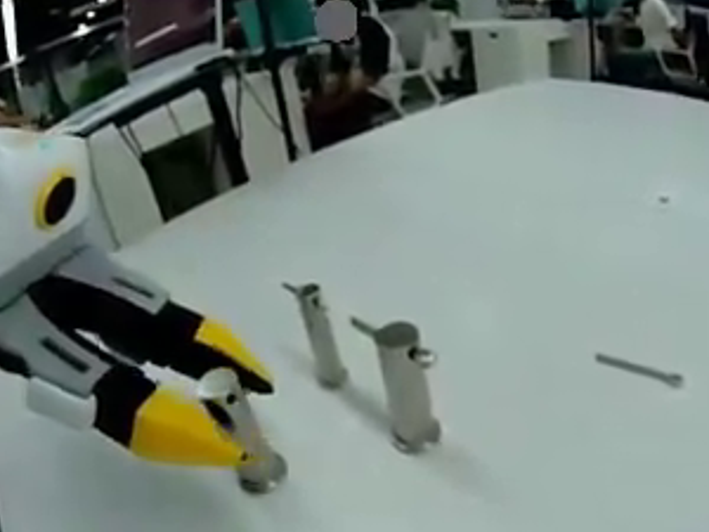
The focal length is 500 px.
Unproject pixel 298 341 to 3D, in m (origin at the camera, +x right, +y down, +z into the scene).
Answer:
(-0.037, 0.050, 0.330)

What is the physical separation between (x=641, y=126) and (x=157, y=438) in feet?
2.445

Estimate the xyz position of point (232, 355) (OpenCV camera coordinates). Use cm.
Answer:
(-5.9, 4.2, 23.4)

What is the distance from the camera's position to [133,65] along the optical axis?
84.5cm

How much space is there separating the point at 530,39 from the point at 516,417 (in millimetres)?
3672

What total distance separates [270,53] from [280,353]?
1777 mm

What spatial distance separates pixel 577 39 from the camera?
11.489ft

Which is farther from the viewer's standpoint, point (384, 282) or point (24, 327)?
point (384, 282)

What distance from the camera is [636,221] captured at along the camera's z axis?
1.284 ft

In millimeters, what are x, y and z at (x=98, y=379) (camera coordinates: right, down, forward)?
(-106, 42, 182)

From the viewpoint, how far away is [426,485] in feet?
0.693

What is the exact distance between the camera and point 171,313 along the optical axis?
0.239 metres

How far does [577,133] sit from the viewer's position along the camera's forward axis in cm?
63.6

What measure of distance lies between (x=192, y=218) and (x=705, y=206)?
57.3 cm

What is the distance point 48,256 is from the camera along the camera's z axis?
0.200 metres

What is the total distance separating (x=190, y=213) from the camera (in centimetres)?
61.9

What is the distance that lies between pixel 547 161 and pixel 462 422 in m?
0.404

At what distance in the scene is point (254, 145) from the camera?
205.6 centimetres

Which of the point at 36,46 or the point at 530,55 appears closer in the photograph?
the point at 530,55

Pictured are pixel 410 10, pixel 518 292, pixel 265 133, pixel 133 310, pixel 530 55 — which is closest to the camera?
pixel 133 310

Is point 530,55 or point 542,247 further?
point 530,55

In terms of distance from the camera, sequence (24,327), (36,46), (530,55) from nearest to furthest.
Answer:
(24,327) < (530,55) < (36,46)

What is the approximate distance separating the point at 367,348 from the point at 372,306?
47mm
